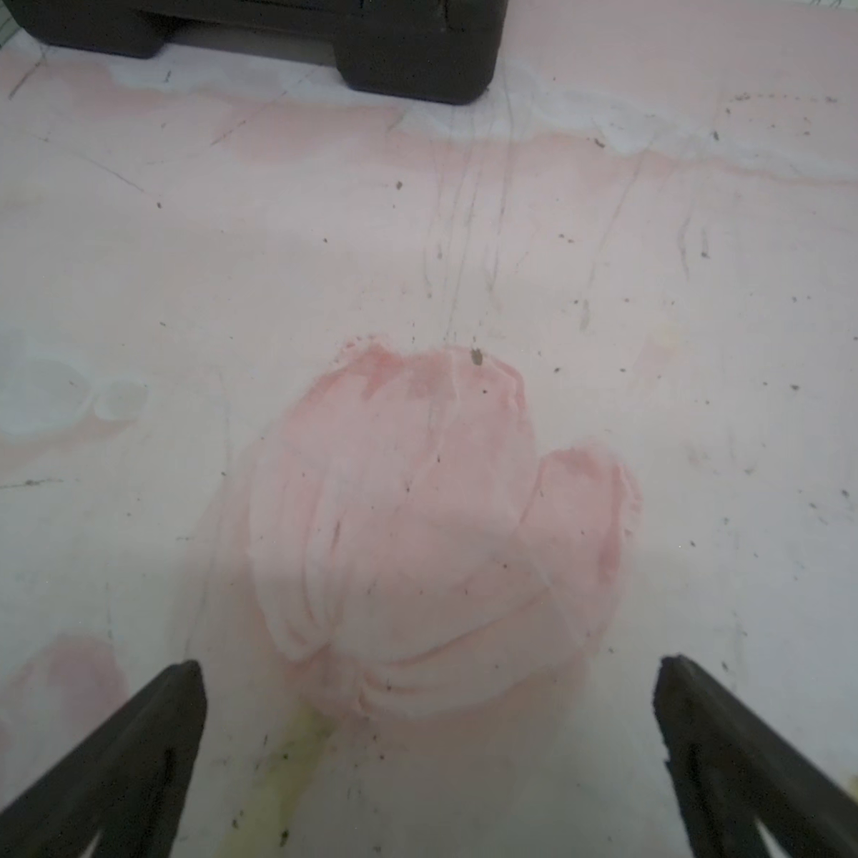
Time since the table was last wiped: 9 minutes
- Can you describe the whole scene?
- The camera looks down at a pale pink and white surface with a large pink flower pictured in the middle. Part of a black object is visible at the top edge, and two dark gripper fingers reach in from the bottom corners. The surface has scratches and small dark specks.
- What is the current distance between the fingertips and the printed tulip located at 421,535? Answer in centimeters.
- 4.6 cm
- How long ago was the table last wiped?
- The table was last wiped 9 minutes ago.
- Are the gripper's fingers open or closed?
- The gripper's fingers are open, with a wide gap between them.
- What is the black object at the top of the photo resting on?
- The pale, flower-patterned surface
